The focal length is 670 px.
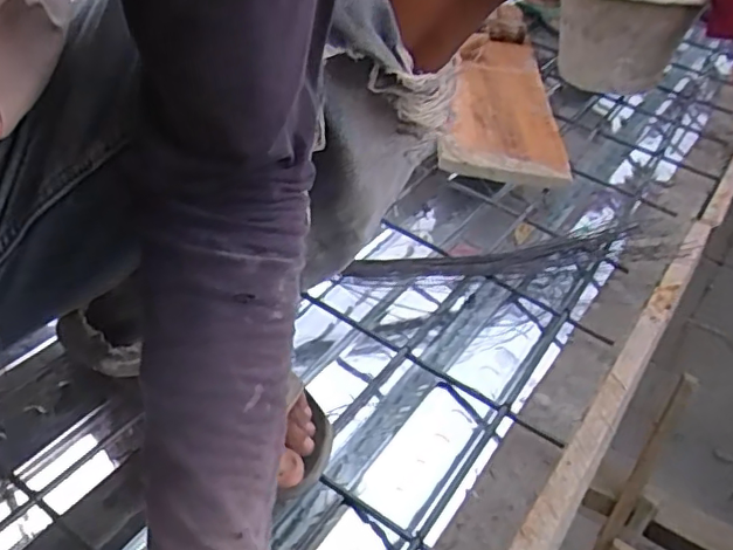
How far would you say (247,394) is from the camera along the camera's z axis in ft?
1.057

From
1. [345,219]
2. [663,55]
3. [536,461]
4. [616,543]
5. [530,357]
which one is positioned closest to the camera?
[345,219]

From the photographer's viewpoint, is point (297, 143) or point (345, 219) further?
point (345, 219)

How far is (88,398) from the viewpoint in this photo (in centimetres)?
58.0

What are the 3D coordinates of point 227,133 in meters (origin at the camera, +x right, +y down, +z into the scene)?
(-0.062, -0.062, 0.297)

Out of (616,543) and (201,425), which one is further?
(616,543)

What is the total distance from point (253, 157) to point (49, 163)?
0.512 feet

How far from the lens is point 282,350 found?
344 millimetres

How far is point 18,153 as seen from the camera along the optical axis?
15.24 inches

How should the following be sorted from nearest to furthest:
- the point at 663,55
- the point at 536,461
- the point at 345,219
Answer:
the point at 345,219, the point at 536,461, the point at 663,55

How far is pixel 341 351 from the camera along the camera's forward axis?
27.97 inches

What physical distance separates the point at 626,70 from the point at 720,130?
24.9cm

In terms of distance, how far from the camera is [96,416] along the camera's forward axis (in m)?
0.551

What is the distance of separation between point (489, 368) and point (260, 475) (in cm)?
39.0

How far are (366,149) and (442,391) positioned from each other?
0.297m

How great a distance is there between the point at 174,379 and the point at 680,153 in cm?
100.0

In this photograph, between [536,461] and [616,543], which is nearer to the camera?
[536,461]

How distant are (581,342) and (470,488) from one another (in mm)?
252

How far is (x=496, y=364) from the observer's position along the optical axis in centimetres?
68.7

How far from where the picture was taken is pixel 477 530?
1.814 feet

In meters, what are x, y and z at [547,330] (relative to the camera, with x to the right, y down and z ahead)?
(0.195, 0.061, 0.743)

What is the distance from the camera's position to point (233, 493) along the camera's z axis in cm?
30.8

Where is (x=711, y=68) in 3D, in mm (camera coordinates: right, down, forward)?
(663, -397, 1373)
